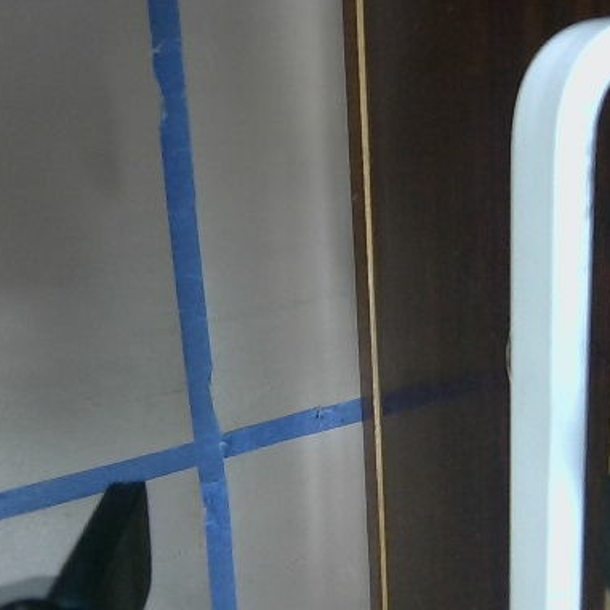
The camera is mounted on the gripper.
Operator: To get my fingers lined up with the white handle at (549, 324), which way and how far do I move sideways? (Unit: m)
Robot: Close to 0.028 metres to the right.
Operator: For the gripper to line up with the white handle at (549, 324), what vertical move in the tool frame is needed? (Unit: m)
Robot: Target offset 0.045 metres up.
